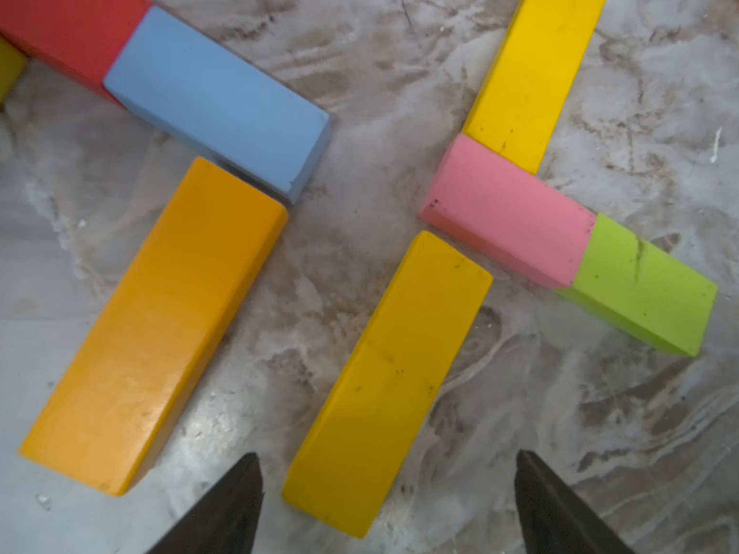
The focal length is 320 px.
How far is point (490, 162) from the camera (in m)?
0.113
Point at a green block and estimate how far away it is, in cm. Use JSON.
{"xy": [645, 284], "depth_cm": 12.2}
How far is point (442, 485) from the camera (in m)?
0.120
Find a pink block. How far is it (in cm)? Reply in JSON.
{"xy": [504, 209], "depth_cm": 11.4}
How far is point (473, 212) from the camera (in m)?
0.112
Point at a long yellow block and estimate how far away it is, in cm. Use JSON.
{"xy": [386, 384], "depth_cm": 10.3}
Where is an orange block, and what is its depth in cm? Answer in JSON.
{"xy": [150, 329], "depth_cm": 9.2}
